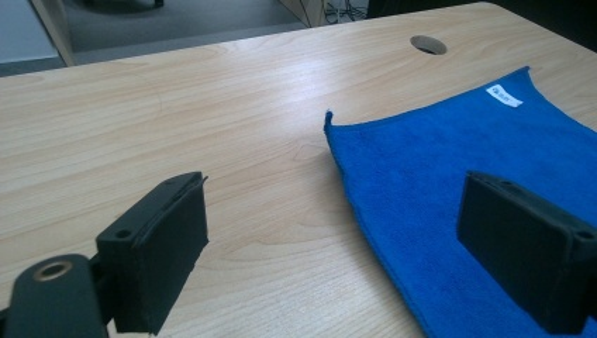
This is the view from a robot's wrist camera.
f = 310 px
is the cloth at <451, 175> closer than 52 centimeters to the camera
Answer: Yes
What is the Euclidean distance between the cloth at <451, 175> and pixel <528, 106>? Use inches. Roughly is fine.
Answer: 7 inches
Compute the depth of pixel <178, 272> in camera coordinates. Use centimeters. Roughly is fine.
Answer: 8 centimeters
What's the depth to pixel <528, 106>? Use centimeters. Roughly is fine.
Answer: 32 centimeters
